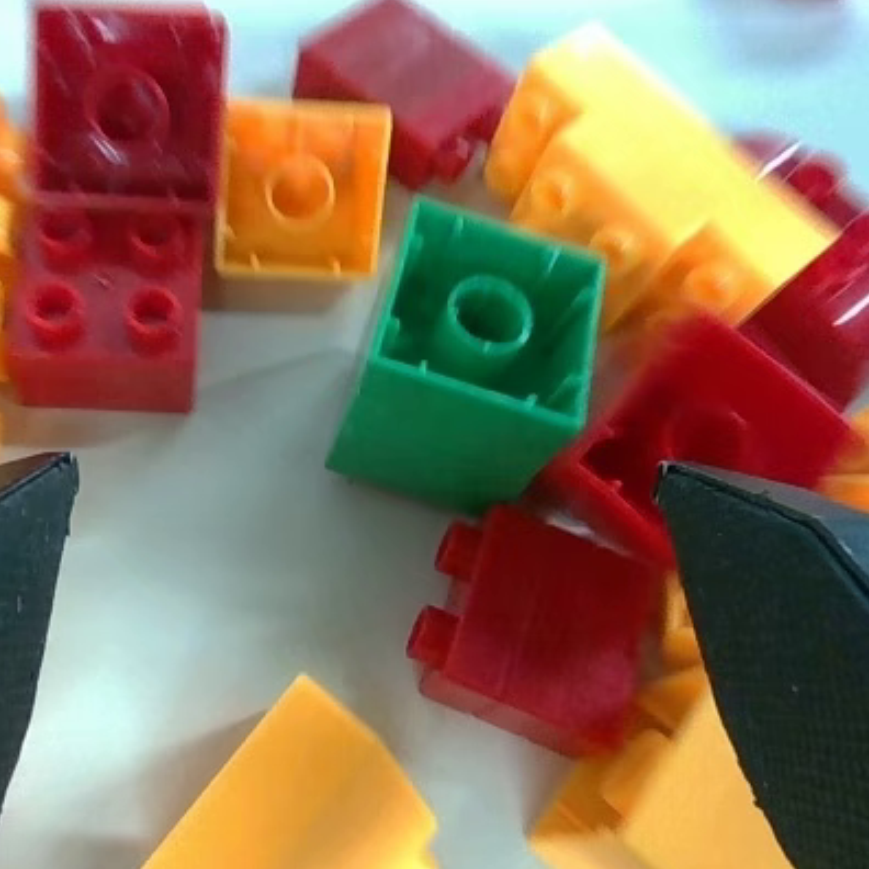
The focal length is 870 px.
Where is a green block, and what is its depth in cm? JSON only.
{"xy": [479, 358], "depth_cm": 12.3}
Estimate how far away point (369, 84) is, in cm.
16.3
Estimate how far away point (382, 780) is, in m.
0.106
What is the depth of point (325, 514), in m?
0.141
